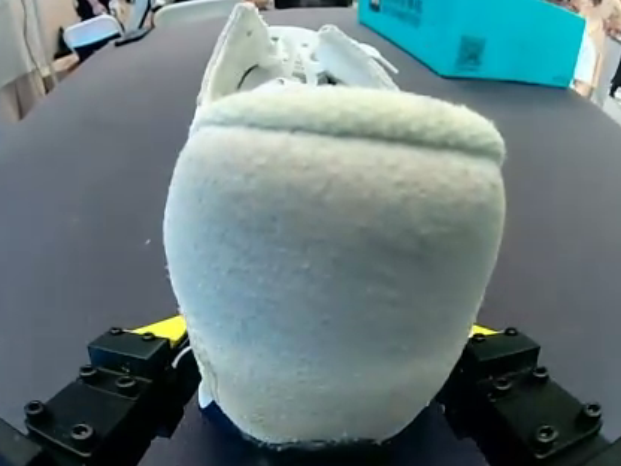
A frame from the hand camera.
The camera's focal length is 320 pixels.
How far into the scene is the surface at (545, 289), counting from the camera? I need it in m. 0.14 m
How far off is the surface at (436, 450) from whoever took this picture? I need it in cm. 10 cm
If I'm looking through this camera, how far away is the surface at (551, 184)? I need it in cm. 20 cm
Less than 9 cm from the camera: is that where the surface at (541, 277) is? No
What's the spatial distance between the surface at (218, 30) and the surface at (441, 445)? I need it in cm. 71 cm
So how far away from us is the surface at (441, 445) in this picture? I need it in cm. 10 cm
